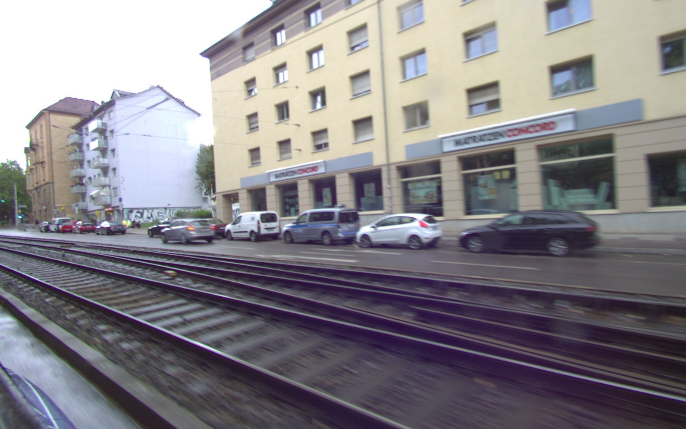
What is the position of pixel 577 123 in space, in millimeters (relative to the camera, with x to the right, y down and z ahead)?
(9788, -3692, 15822)

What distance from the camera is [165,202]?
189 feet

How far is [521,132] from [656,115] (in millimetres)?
4759

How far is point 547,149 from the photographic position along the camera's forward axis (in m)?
16.9

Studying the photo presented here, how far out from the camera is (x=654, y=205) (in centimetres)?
1461

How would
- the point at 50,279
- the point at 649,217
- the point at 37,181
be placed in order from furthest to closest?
the point at 37,181
the point at 649,217
the point at 50,279

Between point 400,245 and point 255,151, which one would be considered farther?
point 255,151

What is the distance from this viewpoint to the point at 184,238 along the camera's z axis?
22.1m

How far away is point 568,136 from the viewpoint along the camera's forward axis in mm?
16106

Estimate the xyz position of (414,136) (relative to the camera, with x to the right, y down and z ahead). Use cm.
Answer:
(395, -422, 2097)

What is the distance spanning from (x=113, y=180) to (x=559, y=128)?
187ft

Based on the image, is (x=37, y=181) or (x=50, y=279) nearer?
(x=50, y=279)

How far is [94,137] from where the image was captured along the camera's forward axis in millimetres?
54723

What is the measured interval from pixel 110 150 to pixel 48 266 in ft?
163

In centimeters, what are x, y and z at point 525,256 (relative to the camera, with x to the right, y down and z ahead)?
(567, 127, 1177)

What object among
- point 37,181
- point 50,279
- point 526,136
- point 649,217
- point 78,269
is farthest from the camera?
point 37,181

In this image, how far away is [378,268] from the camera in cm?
935

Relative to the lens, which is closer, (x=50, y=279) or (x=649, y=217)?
(x=50, y=279)

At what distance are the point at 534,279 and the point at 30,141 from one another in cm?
8743

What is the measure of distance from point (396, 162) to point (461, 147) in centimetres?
390

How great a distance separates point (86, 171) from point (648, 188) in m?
72.2

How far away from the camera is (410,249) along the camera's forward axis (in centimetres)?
1525

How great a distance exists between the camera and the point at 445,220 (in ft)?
65.6
